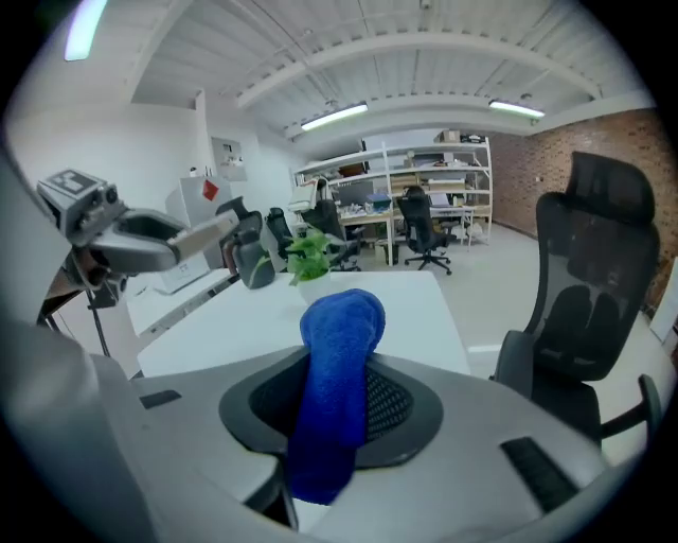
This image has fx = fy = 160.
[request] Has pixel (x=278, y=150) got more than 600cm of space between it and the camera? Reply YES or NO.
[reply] NO
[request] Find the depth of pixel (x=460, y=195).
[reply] Estimated at 230.1cm.
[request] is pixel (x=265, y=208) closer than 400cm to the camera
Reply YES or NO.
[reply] YES
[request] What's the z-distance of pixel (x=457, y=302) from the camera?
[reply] It's 129.4cm away.
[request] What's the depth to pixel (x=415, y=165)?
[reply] About 243.8cm.
